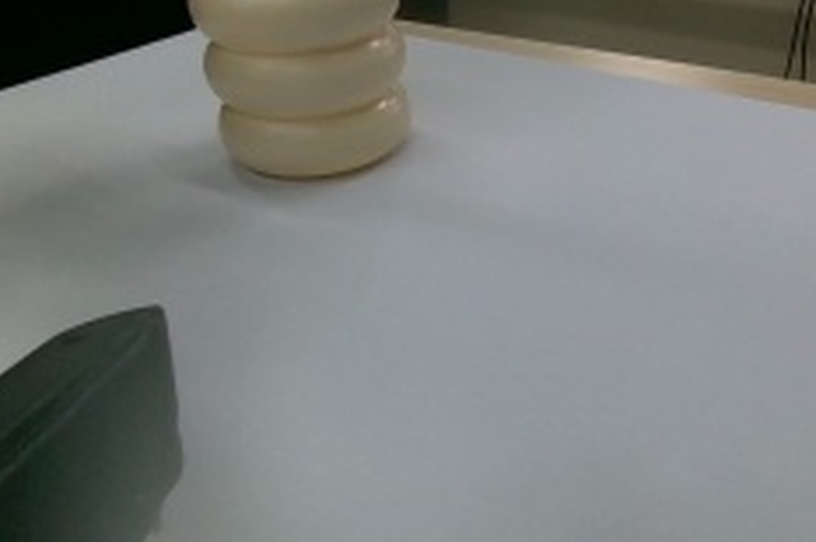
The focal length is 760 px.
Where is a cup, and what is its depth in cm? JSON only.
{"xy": [302, 57], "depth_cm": 35.3}
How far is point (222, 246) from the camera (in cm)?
33.7
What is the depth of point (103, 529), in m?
0.07
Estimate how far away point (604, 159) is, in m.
0.39
